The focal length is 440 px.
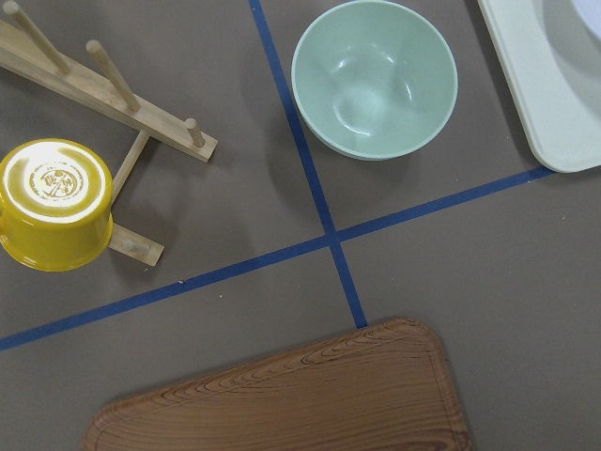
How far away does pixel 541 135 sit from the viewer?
40.5 cm

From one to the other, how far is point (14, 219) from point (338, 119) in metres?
0.258

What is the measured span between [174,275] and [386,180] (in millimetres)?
205

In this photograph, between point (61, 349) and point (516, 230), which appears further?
point (516, 230)

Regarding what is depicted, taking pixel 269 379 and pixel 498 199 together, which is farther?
pixel 498 199

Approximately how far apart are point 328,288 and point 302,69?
185 mm

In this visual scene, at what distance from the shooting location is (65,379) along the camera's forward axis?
0.357 meters

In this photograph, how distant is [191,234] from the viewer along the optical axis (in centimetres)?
37.9

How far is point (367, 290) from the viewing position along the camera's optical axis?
0.382 m

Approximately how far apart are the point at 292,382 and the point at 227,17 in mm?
332

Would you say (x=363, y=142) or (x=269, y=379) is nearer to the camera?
(x=269, y=379)

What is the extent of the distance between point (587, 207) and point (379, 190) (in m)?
0.195

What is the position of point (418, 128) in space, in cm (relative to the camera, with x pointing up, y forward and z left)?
(8.3, 36.5, -9.9)

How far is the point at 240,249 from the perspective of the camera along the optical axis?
14.95 inches

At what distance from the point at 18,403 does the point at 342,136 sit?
34.8 centimetres

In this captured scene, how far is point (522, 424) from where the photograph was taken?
1.226ft

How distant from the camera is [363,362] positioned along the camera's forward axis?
36.1 cm

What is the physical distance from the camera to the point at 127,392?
0.358 m

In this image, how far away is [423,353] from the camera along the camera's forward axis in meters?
0.363

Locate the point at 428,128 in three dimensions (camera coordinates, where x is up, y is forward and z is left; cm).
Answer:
(8.0, 35.4, -10.4)

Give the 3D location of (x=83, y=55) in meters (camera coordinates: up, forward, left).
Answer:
(0.155, 0.393, 0.197)
